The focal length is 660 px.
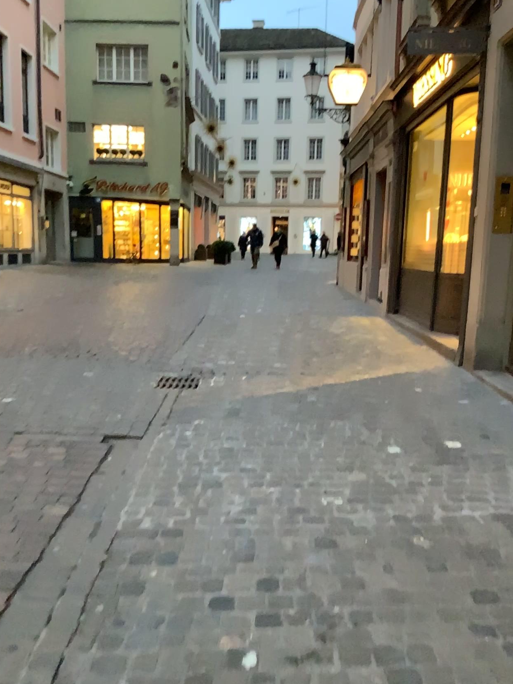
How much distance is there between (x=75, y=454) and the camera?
3553 mm

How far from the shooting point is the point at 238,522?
281cm

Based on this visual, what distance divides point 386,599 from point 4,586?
132 centimetres

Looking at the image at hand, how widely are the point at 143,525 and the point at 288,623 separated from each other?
895mm

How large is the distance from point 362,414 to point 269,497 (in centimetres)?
146

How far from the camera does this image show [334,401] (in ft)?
15.0

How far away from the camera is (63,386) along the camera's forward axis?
4.60 m

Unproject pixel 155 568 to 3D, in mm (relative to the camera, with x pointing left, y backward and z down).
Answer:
(373, -2421, 838)

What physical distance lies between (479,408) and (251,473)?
1.90 m

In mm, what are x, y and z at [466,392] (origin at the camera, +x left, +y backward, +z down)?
(-1532, -4786, 371)

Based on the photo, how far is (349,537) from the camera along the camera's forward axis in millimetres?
2683

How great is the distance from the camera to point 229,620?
2108 millimetres

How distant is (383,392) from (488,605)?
2634 millimetres

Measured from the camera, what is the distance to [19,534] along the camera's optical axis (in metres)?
2.66

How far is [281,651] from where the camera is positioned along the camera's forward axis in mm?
1956

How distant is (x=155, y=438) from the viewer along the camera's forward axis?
385 centimetres

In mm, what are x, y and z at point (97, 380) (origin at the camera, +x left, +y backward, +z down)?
(1157, -4766, 280)
